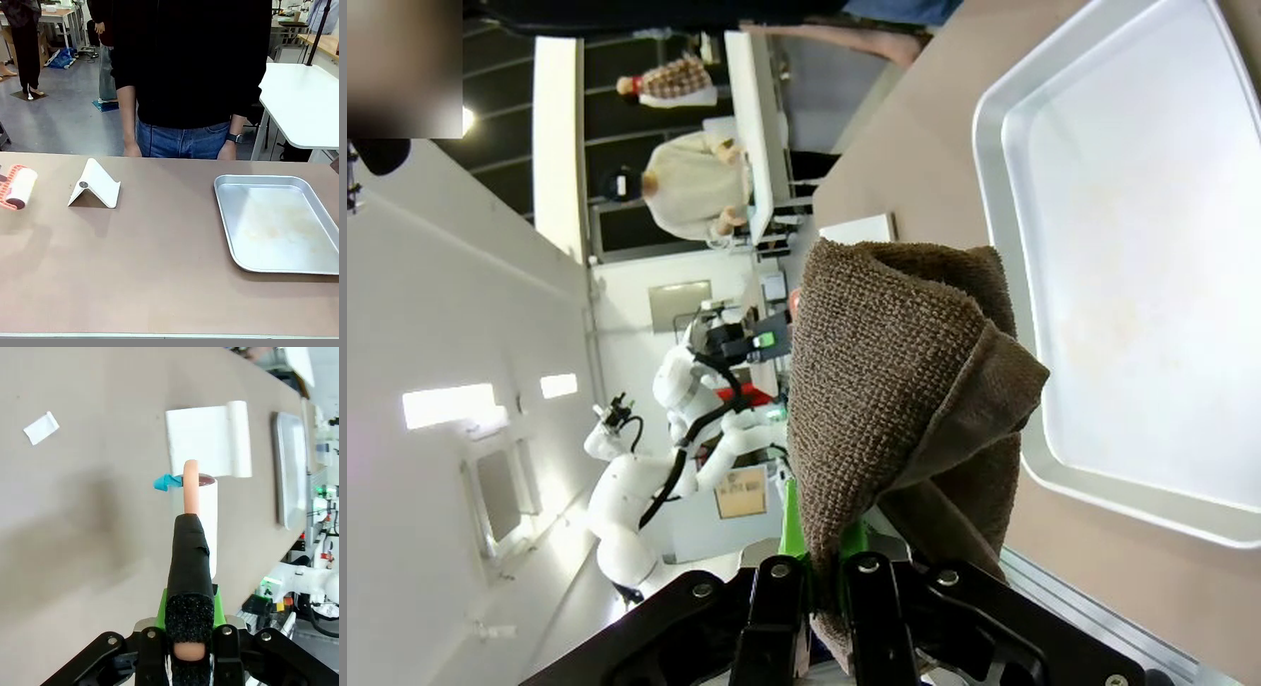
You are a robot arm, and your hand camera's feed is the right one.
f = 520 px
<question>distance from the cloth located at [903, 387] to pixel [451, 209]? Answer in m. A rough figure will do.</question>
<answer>Roughly 3.4 m</answer>
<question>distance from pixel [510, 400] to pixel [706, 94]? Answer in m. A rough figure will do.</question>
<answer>Roughly 3.6 m</answer>
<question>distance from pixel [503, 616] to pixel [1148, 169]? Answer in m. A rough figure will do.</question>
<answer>Roughly 3.2 m</answer>
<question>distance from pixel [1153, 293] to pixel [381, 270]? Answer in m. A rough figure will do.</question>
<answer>Roughly 2.7 m</answer>
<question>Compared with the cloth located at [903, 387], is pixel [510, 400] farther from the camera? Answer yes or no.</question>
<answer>Yes</answer>
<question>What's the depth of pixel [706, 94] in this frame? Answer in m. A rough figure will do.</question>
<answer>Roughly 4.8 m</answer>
